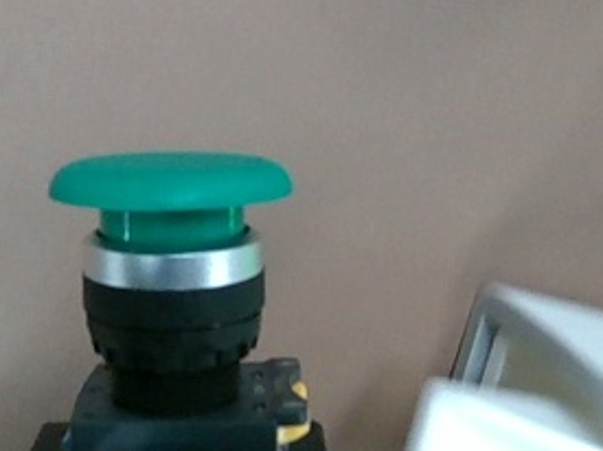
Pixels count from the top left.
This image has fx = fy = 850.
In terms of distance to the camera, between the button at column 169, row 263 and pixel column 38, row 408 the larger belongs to pixel column 38, row 408.
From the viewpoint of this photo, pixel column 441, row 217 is 36.1 cm away.
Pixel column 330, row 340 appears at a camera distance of 36.7 cm.
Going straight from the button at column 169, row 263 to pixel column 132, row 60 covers 21.5 cm.
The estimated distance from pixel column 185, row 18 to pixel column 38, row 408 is 17.4 cm.
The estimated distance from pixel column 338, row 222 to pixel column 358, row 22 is 8.2 cm.
